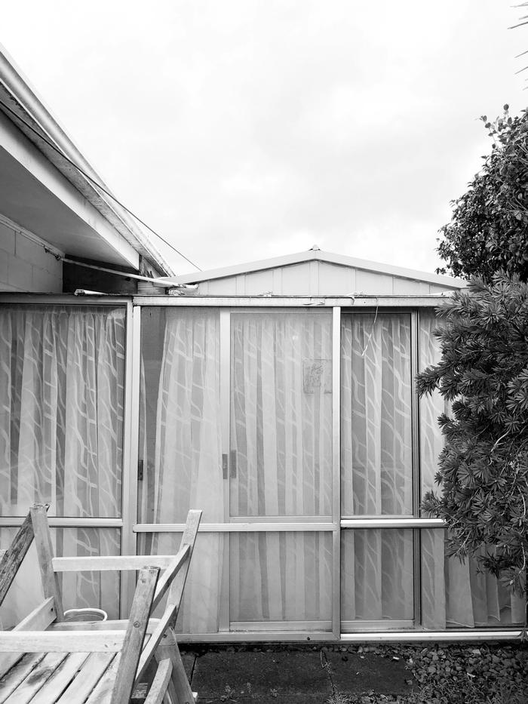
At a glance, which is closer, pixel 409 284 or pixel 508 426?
pixel 508 426

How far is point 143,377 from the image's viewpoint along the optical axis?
319cm

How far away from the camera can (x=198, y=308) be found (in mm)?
3225

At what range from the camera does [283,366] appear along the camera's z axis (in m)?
3.27

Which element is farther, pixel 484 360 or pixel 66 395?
pixel 66 395

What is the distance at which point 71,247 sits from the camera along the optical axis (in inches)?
132

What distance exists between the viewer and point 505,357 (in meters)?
2.08

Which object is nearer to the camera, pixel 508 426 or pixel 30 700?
pixel 30 700

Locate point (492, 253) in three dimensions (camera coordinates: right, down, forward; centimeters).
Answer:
(225, -97, 475)

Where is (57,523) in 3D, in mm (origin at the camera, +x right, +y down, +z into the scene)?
(-1302, 1081, 3047)

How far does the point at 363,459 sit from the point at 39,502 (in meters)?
2.15

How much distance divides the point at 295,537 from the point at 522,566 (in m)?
1.46

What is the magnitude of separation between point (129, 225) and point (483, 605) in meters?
3.40

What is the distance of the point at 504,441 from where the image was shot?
2.12 metres

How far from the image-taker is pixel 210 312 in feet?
10.6

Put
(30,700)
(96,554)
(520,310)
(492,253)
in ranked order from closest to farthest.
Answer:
(30,700), (520,310), (96,554), (492,253)

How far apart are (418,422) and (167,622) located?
2.18 meters

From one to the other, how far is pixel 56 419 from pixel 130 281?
1.16 m

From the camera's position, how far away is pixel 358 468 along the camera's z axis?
10.7 ft

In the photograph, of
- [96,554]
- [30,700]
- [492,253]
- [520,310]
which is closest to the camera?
[30,700]

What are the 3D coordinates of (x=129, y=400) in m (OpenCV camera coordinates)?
(-0.87, 0.31, 3.12)

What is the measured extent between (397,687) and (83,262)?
340 centimetres

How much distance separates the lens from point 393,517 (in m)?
3.22
